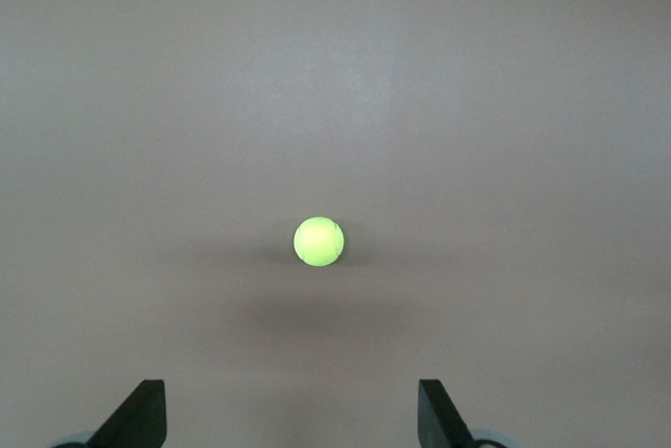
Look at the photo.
Input: Lateral offset direction of the yellow-green tennis ball @ (320, 235) relative to the TCP: left or right?
Output: right
Input: Up or down, in the image from the gripper's camera, to point the fingers at the yellow-green tennis ball @ (320, 235)?
Output: up
Input: The yellow-green tennis ball @ (320, 235) — how far ahead of the fingertips along the approach axis?
Output: approx. 38.3 cm
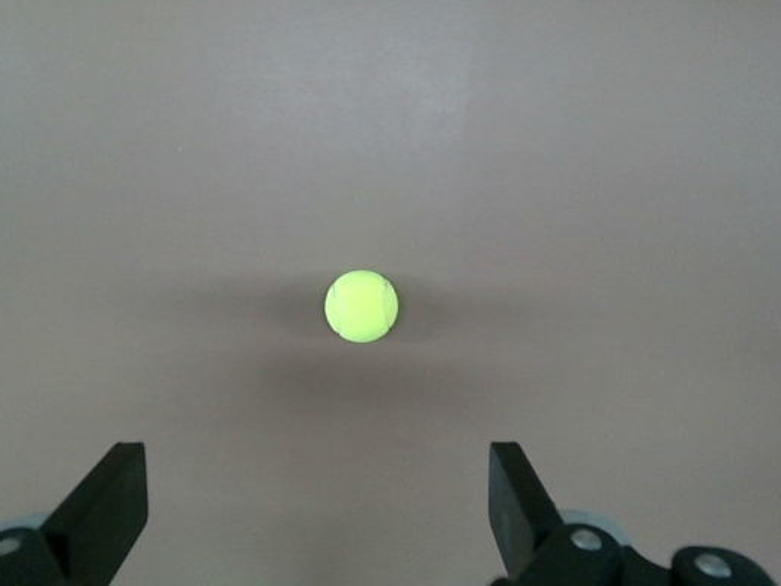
Input: Lateral offset direction of the yellow-green tennis ball @ (362, 299) relative to the TCP: left or right?
Output: right
Input: The yellow-green tennis ball @ (362, 299) — how far ahead of the fingertips along the approach axis?
Output: approx. 34.4 cm
